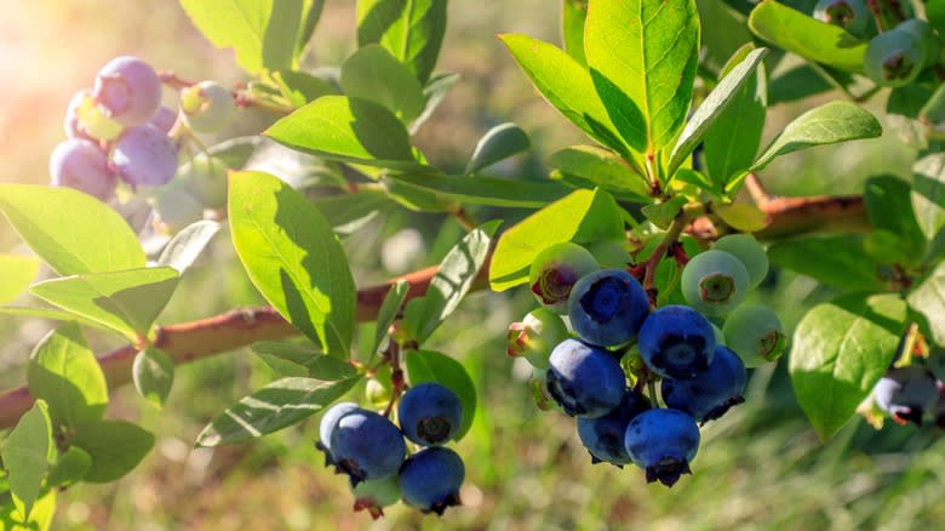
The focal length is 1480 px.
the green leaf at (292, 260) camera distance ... 28.1 cm
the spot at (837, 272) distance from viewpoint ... 34.5 cm
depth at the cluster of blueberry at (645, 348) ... 24.6 cm
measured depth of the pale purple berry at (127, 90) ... 31.8 cm
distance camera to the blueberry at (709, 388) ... 25.2 cm
